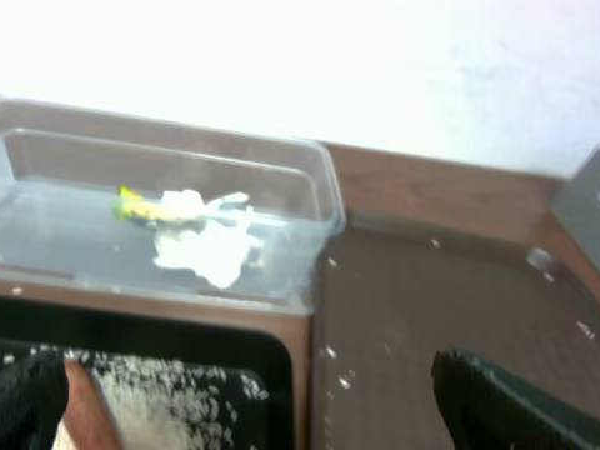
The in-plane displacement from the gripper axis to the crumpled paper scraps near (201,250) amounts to 1.5 inches left and 3.6 inches down.
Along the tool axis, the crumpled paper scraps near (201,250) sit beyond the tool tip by 8.7 inches.
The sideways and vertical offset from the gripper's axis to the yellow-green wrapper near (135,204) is 3.2 inches left and 1.7 inches down.
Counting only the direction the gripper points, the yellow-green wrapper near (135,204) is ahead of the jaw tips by 7.9 inches.
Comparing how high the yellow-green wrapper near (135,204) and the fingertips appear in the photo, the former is higher.
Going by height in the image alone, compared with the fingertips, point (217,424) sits lower.
